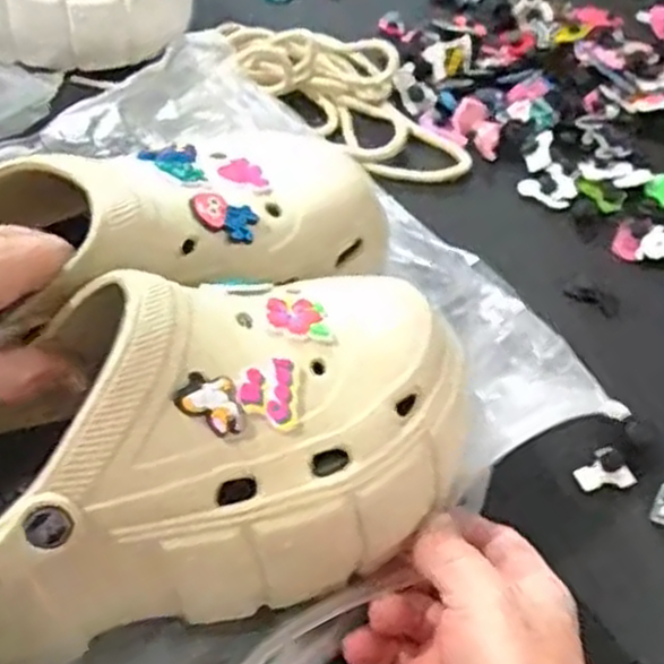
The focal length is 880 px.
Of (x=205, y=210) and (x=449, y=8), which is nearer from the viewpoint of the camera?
(x=205, y=210)

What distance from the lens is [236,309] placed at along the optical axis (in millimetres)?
344

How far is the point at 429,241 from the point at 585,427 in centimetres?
13.7

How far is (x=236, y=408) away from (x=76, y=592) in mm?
86

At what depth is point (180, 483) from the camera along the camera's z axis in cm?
30.9

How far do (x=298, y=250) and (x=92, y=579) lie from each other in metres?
0.172

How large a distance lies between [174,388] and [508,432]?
0.481 feet

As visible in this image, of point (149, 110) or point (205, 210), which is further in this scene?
point (149, 110)

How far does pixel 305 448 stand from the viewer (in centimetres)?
32.3

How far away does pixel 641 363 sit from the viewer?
46.0cm

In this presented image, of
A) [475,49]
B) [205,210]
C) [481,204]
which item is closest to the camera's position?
[205,210]

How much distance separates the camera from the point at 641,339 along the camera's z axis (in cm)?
47.2

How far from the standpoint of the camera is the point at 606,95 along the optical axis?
0.583m

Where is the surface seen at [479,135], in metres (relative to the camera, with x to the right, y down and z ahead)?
(0.091, -0.120, 0.561)

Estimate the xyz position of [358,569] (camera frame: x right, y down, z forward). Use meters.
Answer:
(0.010, 0.095, 0.345)

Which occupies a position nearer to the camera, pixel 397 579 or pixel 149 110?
pixel 397 579

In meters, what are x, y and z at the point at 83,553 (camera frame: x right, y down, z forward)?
(-0.086, 0.077, 0.301)

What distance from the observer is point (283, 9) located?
0.665 meters

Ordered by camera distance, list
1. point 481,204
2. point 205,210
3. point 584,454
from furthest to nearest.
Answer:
1. point 481,204
2. point 584,454
3. point 205,210

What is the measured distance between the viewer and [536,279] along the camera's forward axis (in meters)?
0.499

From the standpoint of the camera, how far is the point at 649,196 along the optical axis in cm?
53.1

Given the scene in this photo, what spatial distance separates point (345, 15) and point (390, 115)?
0.464 ft

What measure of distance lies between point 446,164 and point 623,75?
142mm
